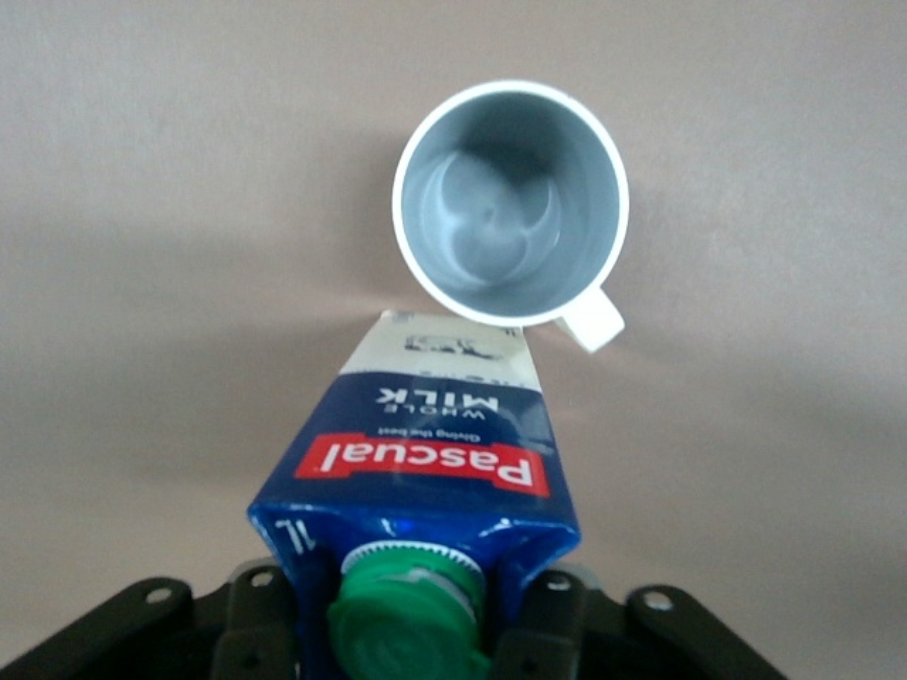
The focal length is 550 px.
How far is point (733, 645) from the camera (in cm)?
9.5
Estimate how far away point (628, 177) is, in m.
0.28
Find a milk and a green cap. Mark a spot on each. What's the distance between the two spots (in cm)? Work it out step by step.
Milk: at (420, 462), depth ~ 12.4 cm
Green cap: at (404, 616), depth ~ 10.6 cm
Gap in the image plane ~ 2.6 cm
Depth gap = 12.4 - 10.6 = 1.8 cm
Straight-line distance = sqrt(gap in the image plane**2 + depth gap**2) = sqrt(2.6**2 + 1.8**2) = 3.2 cm
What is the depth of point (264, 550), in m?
0.32
